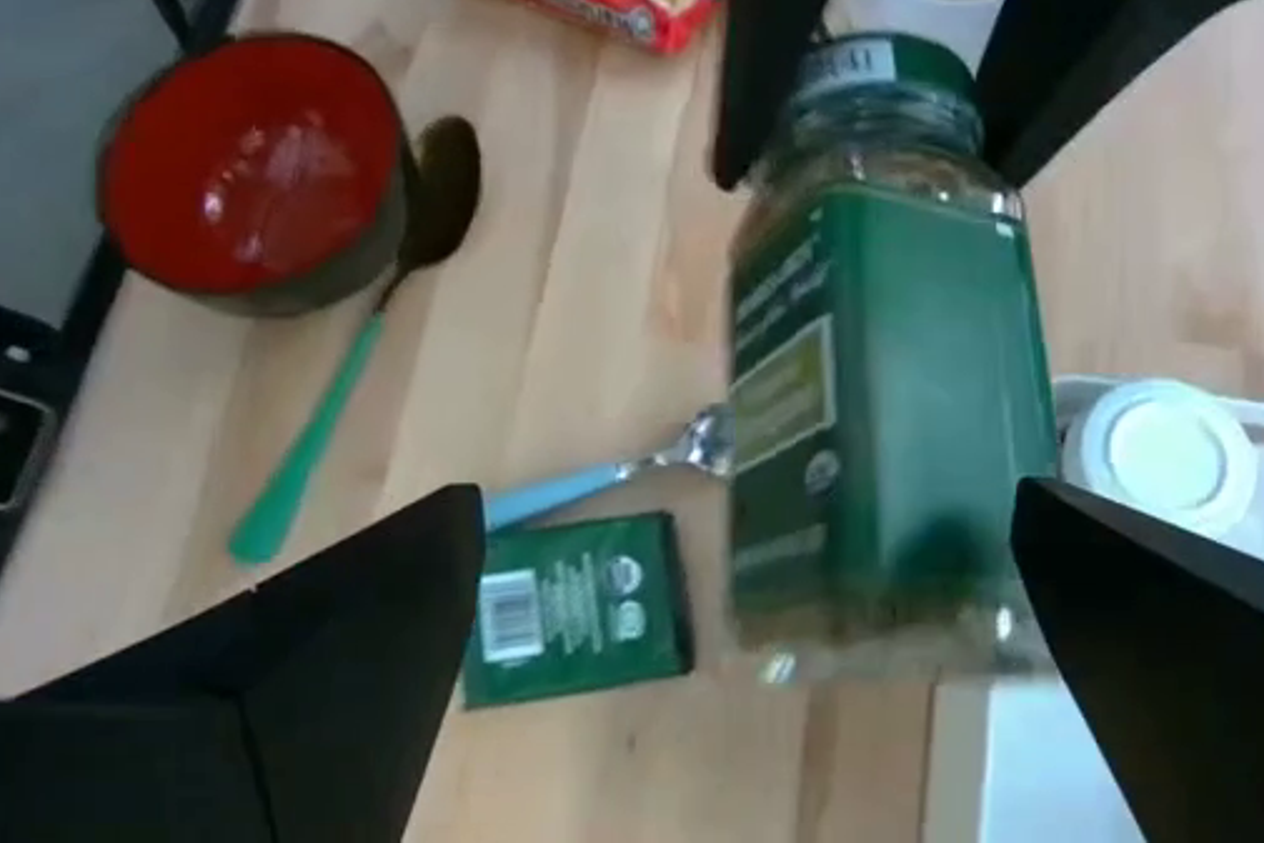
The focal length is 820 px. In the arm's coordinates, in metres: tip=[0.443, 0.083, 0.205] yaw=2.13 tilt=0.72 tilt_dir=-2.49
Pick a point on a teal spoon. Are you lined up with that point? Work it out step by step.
Teal spoon: pixel (306, 454)
Going straight down, the gripper lands at: (769, 539)
Error right in the image ≈ -0.183 m
Error up in the image ≈ 0.069 m
Image right, in the arm's axes = (cos(yaw), sin(yaw)) = (cos(2.13), sin(2.13)) = (-0.531, 0.848)
Image up, in the arm's axes = (-sin(yaw), cos(yaw)) = (-0.848, -0.531)
Move = error right × image right + error up × image up = -0.183 × (-0.531, 0.848) + 0.069 × (-0.848, -0.531) = (0.039, -0.192) m
Target = tip + move = (0.443, 0.083) + (0.039, -0.192) = (0.482, -0.109) m
Distance to move = √(0.039² + (-0.192)²) = 0.196 m
Lined up (within 0.02 m)? 0.196 ≥ 0.02, so no
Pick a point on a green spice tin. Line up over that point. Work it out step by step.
Green spice tin: pixel (571, 606)
Going straight down, the gripper lands at: (769, 539)
Error right in the image ≈ -0.066 m
Error up in the image ≈ 0.007 m, ignoring height (the point only appears below the landing spot because of the viewpoint)
Image right, in the arm's axes = (cos(yaw), sin(yaw)) = (cos(2.13), sin(2.13)) = (-0.531, 0.848)
Image up, in the arm's axes = (-sin(yaw), cos(yaw)) = (-0.848, -0.531)
Move = error right × image right + error up × image up = -0.066 × (-0.531, 0.848) + 0.007 × (-0.848, -0.531) = (0.029, -0.060) m
Target = tip + move = (0.443, 0.083) + (0.029, -0.060) = (0.472, 0.023) m
Distance to move = √(0.029² + (-0.060)²) = 0.067 m
Already lined up (within 0.02 m)? 0.067 ≥ 0.02, so no
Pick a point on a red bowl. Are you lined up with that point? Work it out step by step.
Red bowl: pixel (246, 168)
Going straight down, the gripper lands at: (769, 539)
Error right in the image ≈ -0.206 m
Error up in the image ≈ 0.177 m
Image right, in the arm's axes = (cos(yaw), sin(yaw)) = (cos(2.13), sin(2.13)) = (-0.531, 0.848)
Image up, in the arm's axes = (-sin(yaw), cos(yaw)) = (-0.848, -0.531)
Move = error right × image right + error up × image up = -0.206 × (-0.531, 0.848) + 0.177 × (-0.848, -0.531) = (-0.041, -0.269) m
Target = tip + move = (0.443, 0.083) + (-0.041, -0.269) = (0.402, -0.186) m
Distance to move = √((-0.041)² + (-0.269)²) = 0.272 m
Lined up (within 0.02 m)? 0.272 ≥ 0.02, so no
